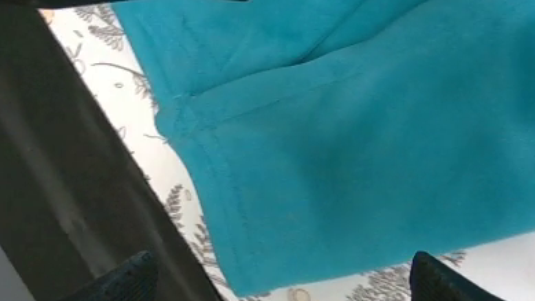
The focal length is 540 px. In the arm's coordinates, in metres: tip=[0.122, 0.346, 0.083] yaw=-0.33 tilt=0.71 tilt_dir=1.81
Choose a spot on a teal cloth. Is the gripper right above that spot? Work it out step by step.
Teal cloth: pixel (473, 55)
Spot straight below the gripper: (352, 204)
Gap right in the picture ≈ 0.038 m
Gap up in the picture ≈ 0.055 m
Picture right, in the arm's axes = (cos(yaw), sin(yaw)) = (cos(-0.33), sin(-0.33)) = (0.946, -0.324)
Picture up, in the arm's axes = (-sin(yaw), cos(yaw)) = (0.324, 0.946)
Move = gap right · picture right + gap up · picture up = 0.038 · (0.946, -0.324) + 0.055 · (0.324, 0.946) = (0.054, 0.040) m
Target = tip + move = (0.122, 0.346) + (0.054, 0.040) = (0.176, 0.386) m
Distance to move = √(0.054² + 0.040²) = 0.067 m
Lined up (within 0.02 m)? 0.067 ≥ 0.02, so no
